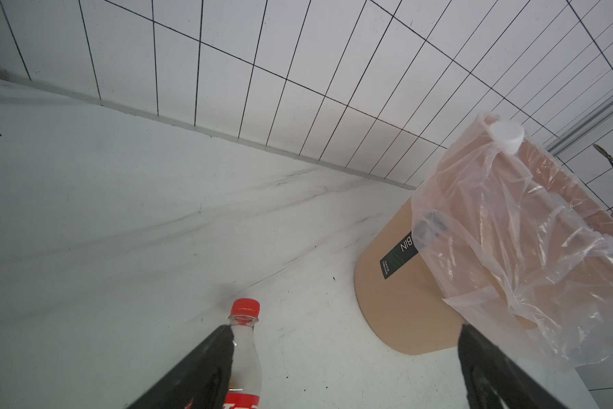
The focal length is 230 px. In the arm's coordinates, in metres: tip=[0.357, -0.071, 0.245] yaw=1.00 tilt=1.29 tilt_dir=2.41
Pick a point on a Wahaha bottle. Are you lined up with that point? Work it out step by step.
Wahaha bottle: pixel (245, 384)
Spot straight below the gripper: (241, 395)
Error right in the picture ≈ 0.001 m
Error up in the picture ≈ 0.008 m
Picture right, in the arm's axes = (cos(yaw), sin(yaw)) = (cos(1.00), sin(1.00)) = (0.540, 0.841)
Picture up, in the arm's axes = (-sin(yaw), cos(yaw)) = (-0.841, 0.540)
Move = error right × picture right + error up × picture up = 0.001 × (0.540, 0.841) + 0.008 × (-0.841, 0.540) = (-0.006, 0.005) m
Goal = tip + move = (0.357, -0.071) + (-0.006, 0.005) = (0.351, -0.066) m
Length of the move = √((-0.006)² + 0.005²) = 0.008 m
Lined up (within 0.02 m)? 0.008 < 0.02, so yes
